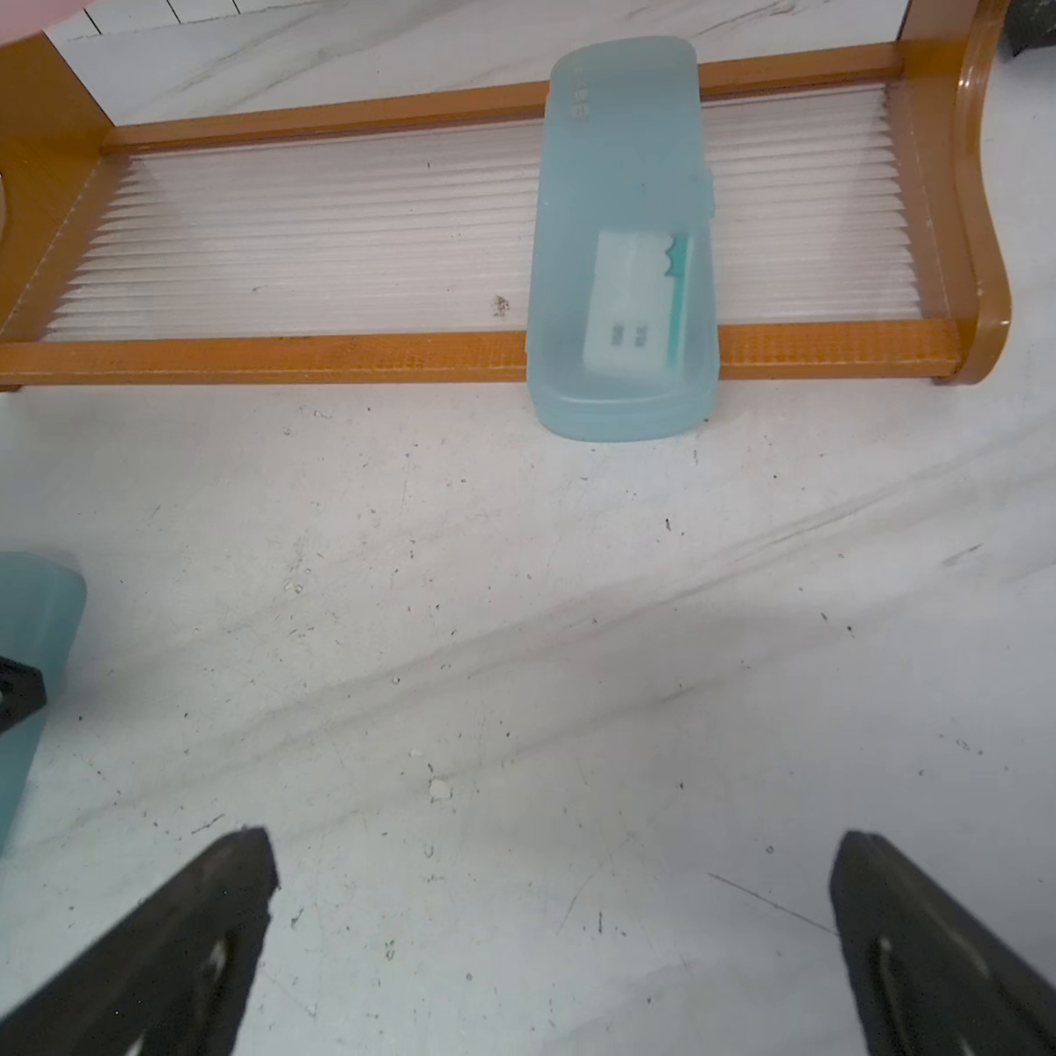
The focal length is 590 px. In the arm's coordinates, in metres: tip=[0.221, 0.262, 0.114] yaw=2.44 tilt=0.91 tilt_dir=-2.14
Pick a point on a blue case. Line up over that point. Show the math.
Blue case: at (625, 361)
Spot straight below the gripper: (612, 846)
Gap right in the image ≈ 0.012 m
Gap up in the image ≈ 0.159 m
Image right, in the arm's axes = (cos(yaw), sin(yaw)) = (cos(2.44), sin(2.44)) = (-0.764, 0.645)
Image up, in the arm's axes = (-sin(yaw), cos(yaw)) = (-0.645, -0.764)
Move = gap right * image right + gap up * image up = 0.012 * (-0.764, 0.645) + 0.159 * (-0.645, -0.764) = (-0.112, -0.114) m
Target = tip + move = (0.221, 0.262) + (-0.112, -0.114) = (0.109, 0.148) m
Length of the move = sqrt((-0.112)^2 + (-0.114)^2) = 0.160 m
Lined up before the move (within 0.02 m)? 0.160 >= 0.02, so no
